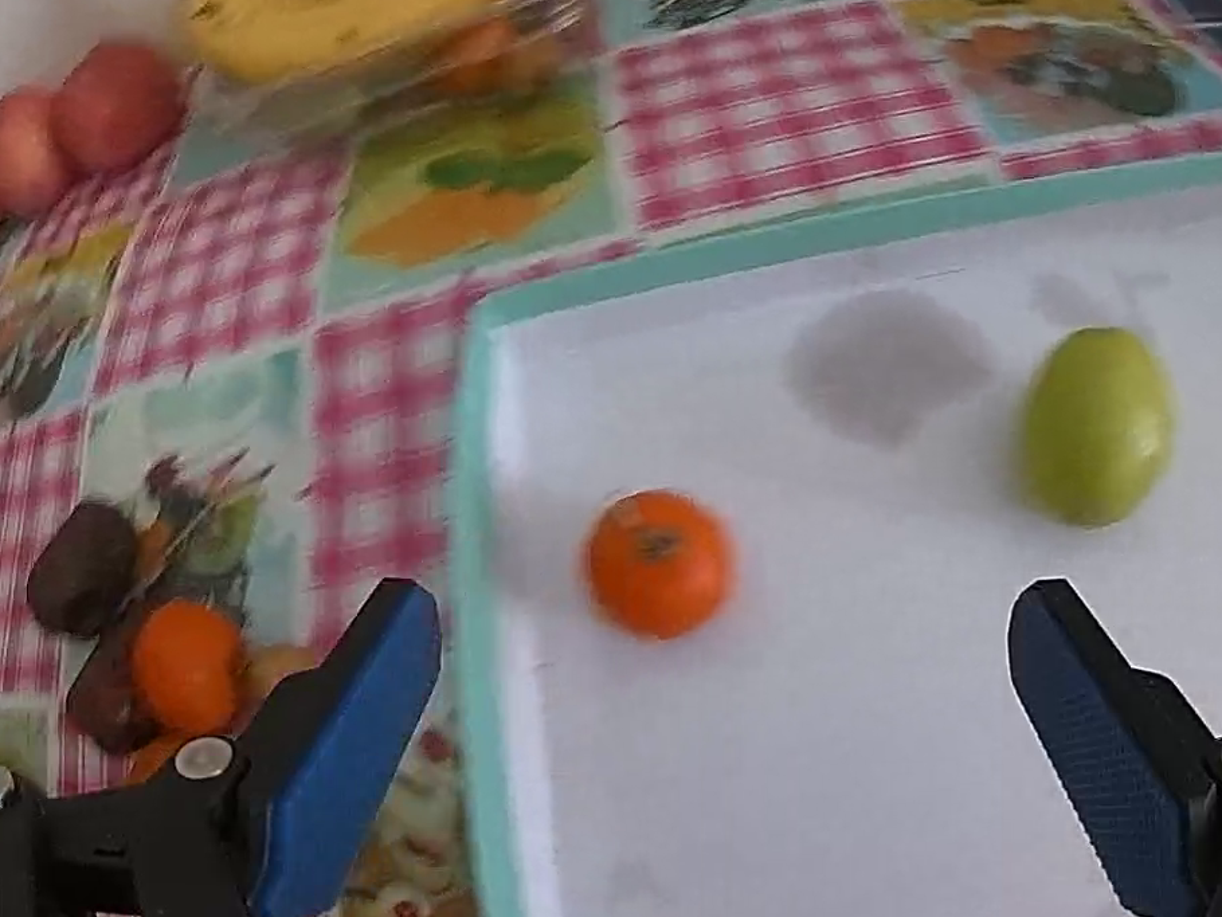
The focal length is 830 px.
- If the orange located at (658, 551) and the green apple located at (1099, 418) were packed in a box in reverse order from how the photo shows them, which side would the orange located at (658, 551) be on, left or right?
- Right.
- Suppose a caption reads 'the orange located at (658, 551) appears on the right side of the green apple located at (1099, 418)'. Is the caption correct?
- No.
